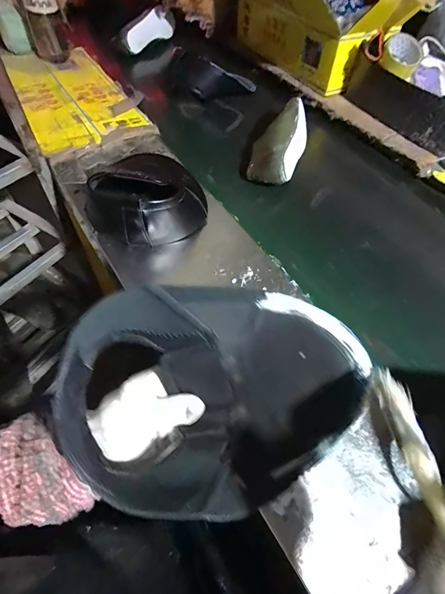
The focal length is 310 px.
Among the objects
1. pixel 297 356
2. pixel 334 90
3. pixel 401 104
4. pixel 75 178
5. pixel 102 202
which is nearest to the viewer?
pixel 297 356

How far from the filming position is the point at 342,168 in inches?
29.60

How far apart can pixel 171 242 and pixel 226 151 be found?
40.3 centimetres

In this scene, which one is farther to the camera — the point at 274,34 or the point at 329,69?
the point at 274,34

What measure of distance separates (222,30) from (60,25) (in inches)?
19.32

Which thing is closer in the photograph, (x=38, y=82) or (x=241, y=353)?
(x=241, y=353)

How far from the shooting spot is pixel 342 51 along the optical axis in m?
0.719

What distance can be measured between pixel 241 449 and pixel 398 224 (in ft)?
2.052

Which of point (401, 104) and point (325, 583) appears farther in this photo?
point (401, 104)

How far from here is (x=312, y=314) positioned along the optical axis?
27.0 cm

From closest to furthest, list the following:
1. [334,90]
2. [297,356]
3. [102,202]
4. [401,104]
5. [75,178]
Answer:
[297,356], [102,202], [75,178], [401,104], [334,90]

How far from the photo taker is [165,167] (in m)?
0.591

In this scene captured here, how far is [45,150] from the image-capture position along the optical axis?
583 mm

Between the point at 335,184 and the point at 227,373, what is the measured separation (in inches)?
25.45

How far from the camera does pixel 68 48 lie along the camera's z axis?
84.7cm

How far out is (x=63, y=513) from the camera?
0.292 metres

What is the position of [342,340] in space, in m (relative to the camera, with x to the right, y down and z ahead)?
(0.106, 0.038, 0.270)

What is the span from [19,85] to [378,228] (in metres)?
0.870

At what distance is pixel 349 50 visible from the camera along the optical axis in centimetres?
72.3

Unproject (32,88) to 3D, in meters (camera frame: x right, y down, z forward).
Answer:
(-0.426, -0.468, 0.711)

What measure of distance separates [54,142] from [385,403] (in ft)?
2.260

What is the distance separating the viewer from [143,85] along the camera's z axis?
3.417ft

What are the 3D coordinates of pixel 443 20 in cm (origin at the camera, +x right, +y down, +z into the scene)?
(82.9, -103.5, 110.6)
